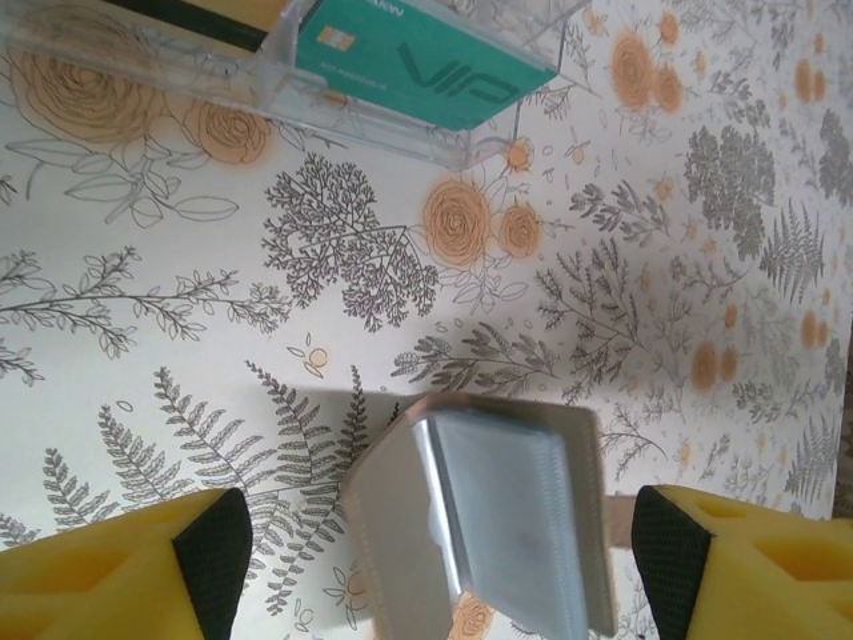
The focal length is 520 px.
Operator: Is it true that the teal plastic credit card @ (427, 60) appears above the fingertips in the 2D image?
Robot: Yes
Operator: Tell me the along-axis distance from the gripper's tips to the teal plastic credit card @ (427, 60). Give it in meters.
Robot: Roughly 0.136 m
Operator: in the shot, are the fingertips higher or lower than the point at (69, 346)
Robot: Lower
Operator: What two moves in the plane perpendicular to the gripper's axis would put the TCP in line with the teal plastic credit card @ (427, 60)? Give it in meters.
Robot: Left 0.004 m, up 0.075 m
